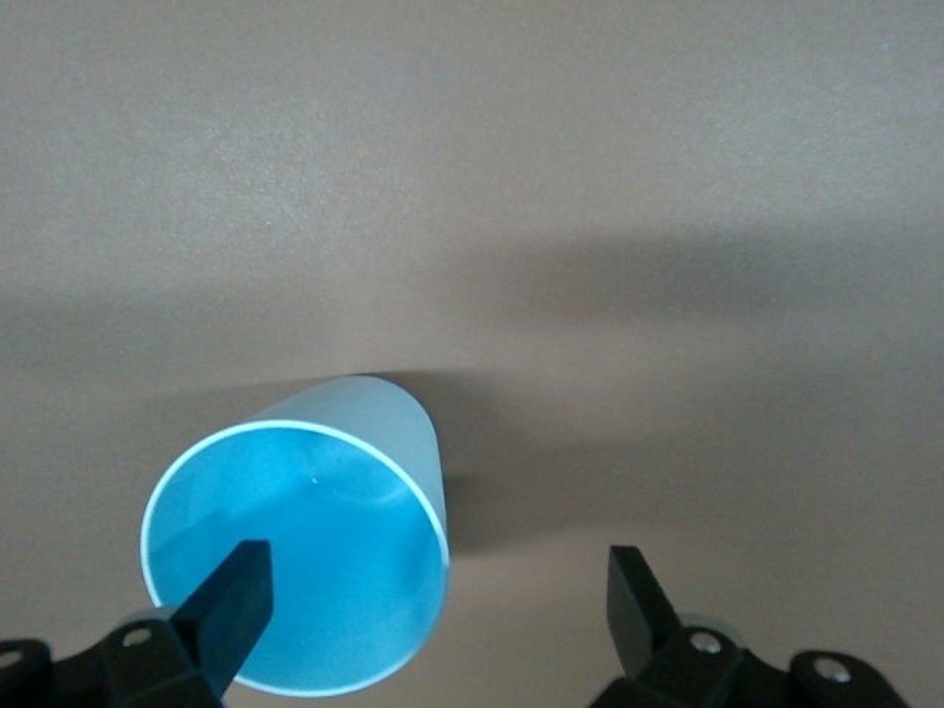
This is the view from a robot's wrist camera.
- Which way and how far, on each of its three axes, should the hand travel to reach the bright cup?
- 4.6 cm left / 1.2 cm up / 6.0 cm forward
